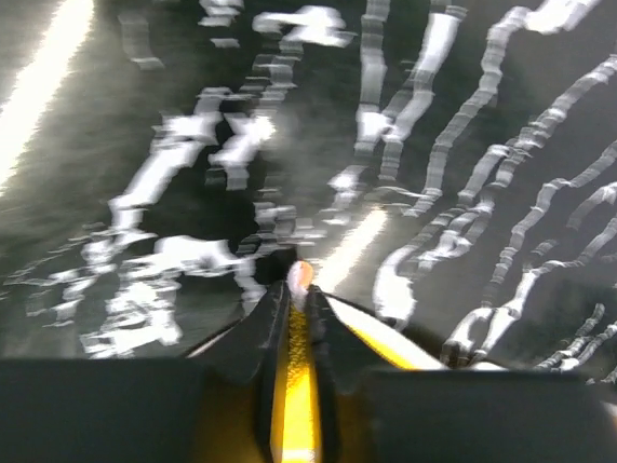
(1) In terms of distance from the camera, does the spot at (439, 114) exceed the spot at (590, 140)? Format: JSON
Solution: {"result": false}
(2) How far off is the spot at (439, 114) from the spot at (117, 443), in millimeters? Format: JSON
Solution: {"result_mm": 136}
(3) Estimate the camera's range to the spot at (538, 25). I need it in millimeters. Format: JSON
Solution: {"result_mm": 138}
